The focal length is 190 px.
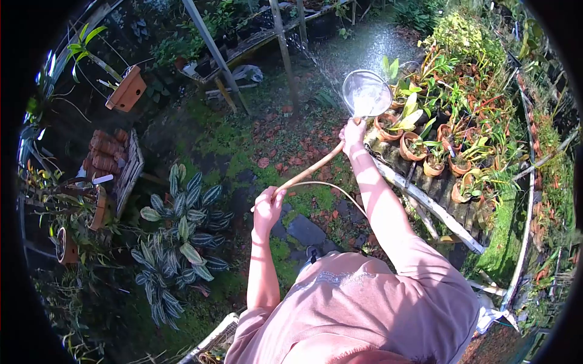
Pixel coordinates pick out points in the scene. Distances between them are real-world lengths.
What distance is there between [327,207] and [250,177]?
75.4 centimetres

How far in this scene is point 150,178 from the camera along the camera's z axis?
4.918 ft

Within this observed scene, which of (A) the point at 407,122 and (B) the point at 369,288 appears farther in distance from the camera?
(A) the point at 407,122

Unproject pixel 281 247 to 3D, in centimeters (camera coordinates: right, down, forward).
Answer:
(-16.4, 48.7, 143.8)

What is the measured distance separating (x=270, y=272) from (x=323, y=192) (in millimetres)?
1155

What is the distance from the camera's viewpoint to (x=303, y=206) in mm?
1539

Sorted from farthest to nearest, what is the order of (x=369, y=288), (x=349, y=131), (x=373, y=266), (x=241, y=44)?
1. (x=241, y=44)
2. (x=349, y=131)
3. (x=373, y=266)
4. (x=369, y=288)

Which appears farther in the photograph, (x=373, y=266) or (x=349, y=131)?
(x=349, y=131)

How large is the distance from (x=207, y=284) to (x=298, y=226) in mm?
1080

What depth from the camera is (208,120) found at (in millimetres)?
1932

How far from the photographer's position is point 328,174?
64.02 inches

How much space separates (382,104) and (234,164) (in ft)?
4.850

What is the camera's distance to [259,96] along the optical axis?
1.992 m

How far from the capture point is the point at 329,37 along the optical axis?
2006 mm

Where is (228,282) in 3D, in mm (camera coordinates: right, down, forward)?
(-674, 881, 1458)

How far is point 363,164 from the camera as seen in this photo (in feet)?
1.583

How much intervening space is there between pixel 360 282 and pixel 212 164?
184.1 centimetres

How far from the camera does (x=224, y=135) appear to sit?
183.4 centimetres

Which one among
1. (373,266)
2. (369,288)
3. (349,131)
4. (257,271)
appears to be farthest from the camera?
(349,131)

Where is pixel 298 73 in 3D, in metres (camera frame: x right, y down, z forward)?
(-0.045, -1.348, 1.931)

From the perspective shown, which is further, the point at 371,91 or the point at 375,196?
the point at 371,91

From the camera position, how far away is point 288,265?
1.380 m

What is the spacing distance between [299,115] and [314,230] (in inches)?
45.23
